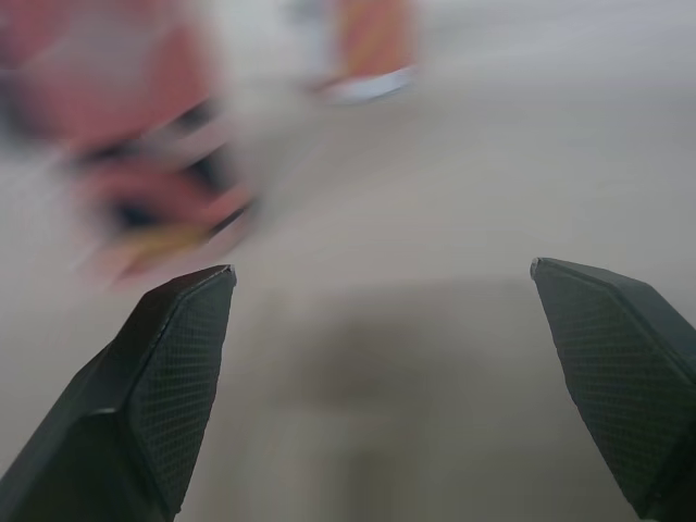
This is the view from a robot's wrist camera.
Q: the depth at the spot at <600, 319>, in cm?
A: 7.5 centimeters
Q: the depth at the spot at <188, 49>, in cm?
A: 11.6 centimeters
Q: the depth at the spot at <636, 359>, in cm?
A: 6.5 centimeters
